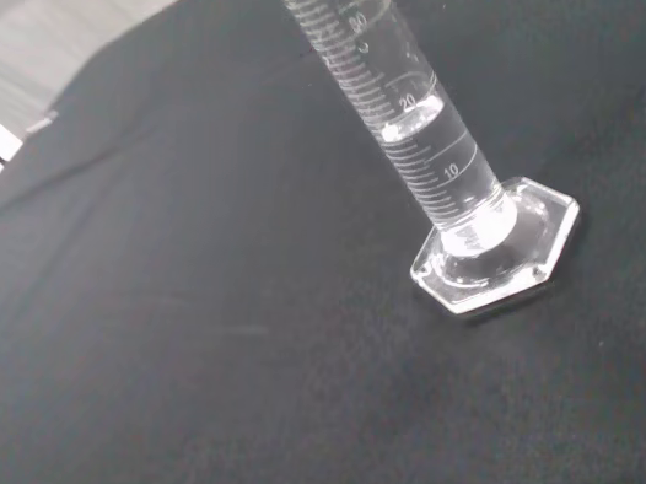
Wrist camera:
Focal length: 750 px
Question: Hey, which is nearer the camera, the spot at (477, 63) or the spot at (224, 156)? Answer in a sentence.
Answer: Measured from the camera, the closer of the spot at (477, 63) and the spot at (224, 156) is the spot at (477, 63).

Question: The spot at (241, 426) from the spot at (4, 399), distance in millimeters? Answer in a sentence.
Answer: Taking depth into account, the spot at (241, 426) and the spot at (4, 399) are 196 mm apart.

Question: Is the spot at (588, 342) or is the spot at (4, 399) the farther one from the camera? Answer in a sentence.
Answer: Looking at the spot at (588, 342) and the spot at (4, 399), the one further back is the spot at (4, 399).

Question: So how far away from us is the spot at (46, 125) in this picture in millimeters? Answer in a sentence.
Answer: The spot at (46, 125) sits 824 mm from the camera.

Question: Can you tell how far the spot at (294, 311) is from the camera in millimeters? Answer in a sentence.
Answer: The photo places the spot at (294, 311) at a depth of 314 mm.

